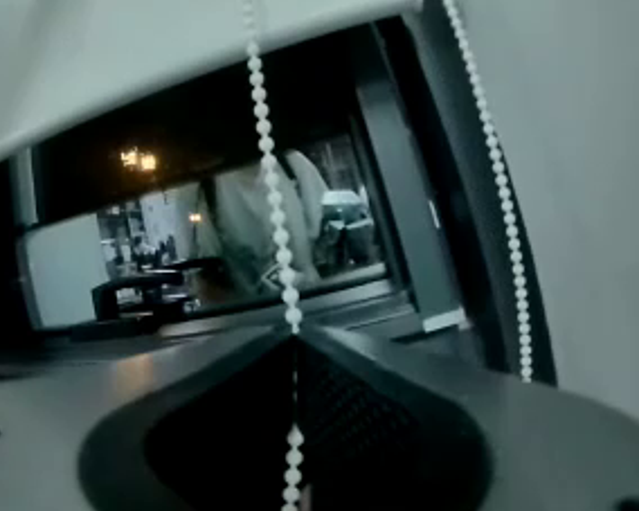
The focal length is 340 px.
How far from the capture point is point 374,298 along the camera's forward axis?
316mm

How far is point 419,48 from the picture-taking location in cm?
20.8

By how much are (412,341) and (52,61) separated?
39.5 cm

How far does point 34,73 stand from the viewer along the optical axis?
8.35 inches

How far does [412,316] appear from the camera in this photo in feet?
0.91

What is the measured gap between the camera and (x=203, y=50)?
0.20 metres

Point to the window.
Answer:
[187, 221]

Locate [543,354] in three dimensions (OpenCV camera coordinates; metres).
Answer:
(0.157, 0.078, 0.228)

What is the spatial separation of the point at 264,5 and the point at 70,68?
0.17 m

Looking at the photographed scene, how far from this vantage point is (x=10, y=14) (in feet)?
0.68

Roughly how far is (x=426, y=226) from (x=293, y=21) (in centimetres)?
18.4

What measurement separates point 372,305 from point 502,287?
0.11 m

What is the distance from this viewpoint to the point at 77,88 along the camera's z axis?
0.689ft

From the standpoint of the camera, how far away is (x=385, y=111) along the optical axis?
0.25m

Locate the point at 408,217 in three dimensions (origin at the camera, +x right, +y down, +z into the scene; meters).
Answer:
(0.070, -0.028, 0.265)
